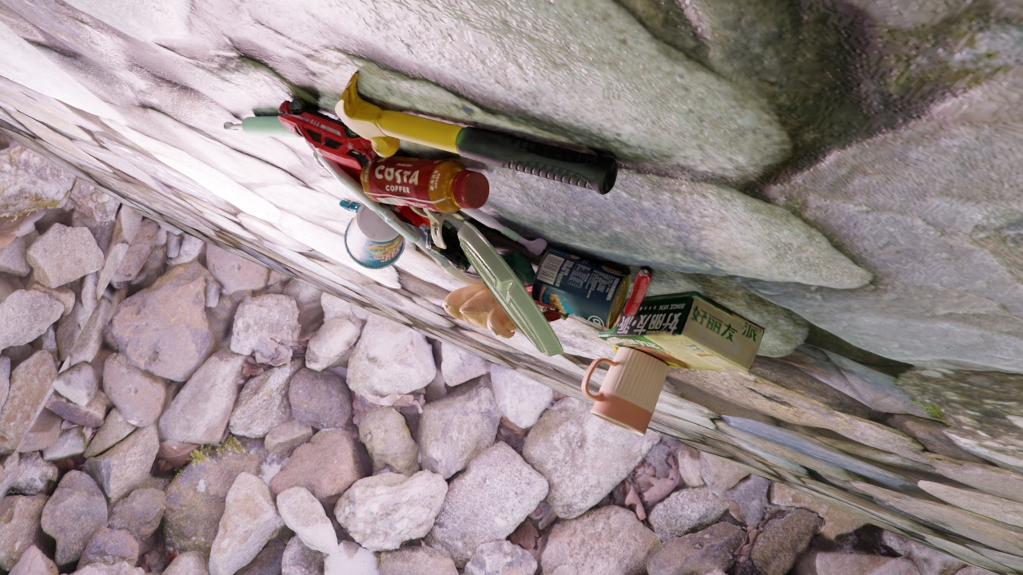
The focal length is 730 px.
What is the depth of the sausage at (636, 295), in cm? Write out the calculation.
Edge pixels: (646, 268), (628, 317)
Real size parallel to the image plane ≈ 6.7 cm
Size in the image = sqrt((646 - 628)^2 + (317 - 268)^2) = 52 px
Depth = focal length * real size / size in the image = 730 * 6.7 / 52 = 94.1 cm
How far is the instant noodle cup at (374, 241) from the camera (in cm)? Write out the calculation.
Edge pixels: (349, 221), (395, 261)
Real size parallel to the image plane ≈ 9.4 cm
Size in the image = sqrt((395 - 349)^2 + (261 - 221)^2) = 61 px
Depth = focal length * real size / size in the image = 730 * 9.4 / 61 = 112.5 cm
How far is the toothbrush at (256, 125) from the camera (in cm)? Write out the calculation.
Edge pixels: (224, 128), (288, 128)
Real size parallel to the image plane ≈ 8.3 cm
Size in the image = 288 - 224 = 64 px
Depth = focal length * real size / size in the image = 730 * 8.3 / 64 = 94.7 cm
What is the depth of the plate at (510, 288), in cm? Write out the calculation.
Edge pixels: (460, 226), (558, 355)
Real size parallel to the image plane ≈ 22.5 cm
Size in the image = sqrt((558 - 460)^2 + (355 - 226)^2) = 162 px
Depth = focal length * real size / size in the image = 730 * 22.5 / 162 = 101.4 cm
